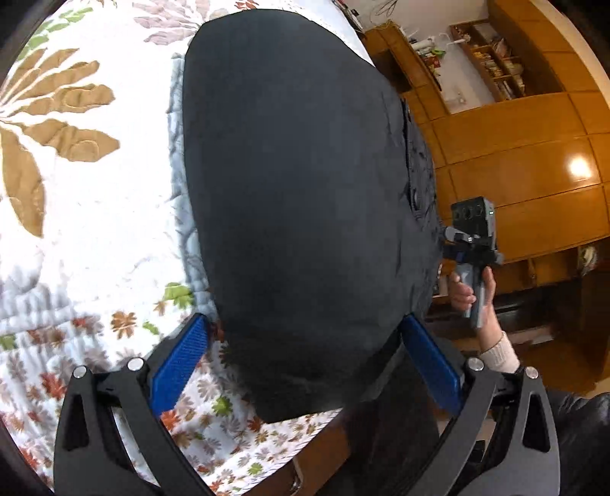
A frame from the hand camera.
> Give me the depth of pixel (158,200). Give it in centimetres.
approx. 9.9 centimetres
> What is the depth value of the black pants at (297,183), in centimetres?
approx. 8.7 centimetres
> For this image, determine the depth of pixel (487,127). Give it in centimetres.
approx. 109.7 centimetres
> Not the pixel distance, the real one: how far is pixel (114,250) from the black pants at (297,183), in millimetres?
approx. 86 millimetres
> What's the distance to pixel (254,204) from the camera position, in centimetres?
approx. 8.8 centimetres
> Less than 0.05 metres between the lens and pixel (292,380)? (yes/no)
no
